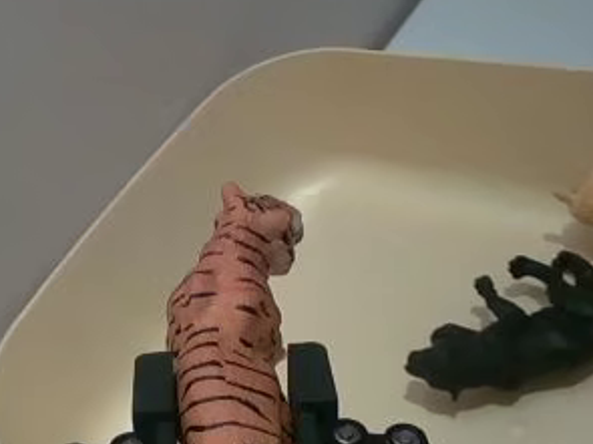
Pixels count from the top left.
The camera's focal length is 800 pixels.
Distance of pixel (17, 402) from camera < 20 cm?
No.
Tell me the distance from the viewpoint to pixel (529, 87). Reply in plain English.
35.1 cm from the camera.
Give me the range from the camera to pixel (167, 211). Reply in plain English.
36.5 cm or so.
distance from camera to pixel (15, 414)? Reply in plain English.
Roughly 28.9 cm from the viewpoint.
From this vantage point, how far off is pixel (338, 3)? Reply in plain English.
I'd estimate 48.1 cm.
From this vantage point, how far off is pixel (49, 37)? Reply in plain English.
It's about 29.6 cm away.
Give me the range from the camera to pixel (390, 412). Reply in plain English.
Somewhere near 33.4 cm.
